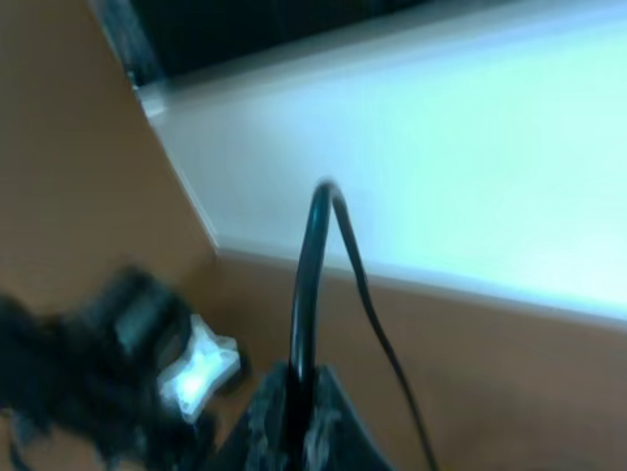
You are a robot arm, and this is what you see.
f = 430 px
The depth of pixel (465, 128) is 519 millimetres.
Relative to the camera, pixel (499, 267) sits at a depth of 612 millimetres.
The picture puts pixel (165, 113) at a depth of 851 millimetres.
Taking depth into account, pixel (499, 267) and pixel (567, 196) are 149 millimetres apart.
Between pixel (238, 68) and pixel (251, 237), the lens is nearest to pixel (238, 68).
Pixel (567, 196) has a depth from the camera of 498 millimetres.
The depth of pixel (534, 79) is 443 millimetres.
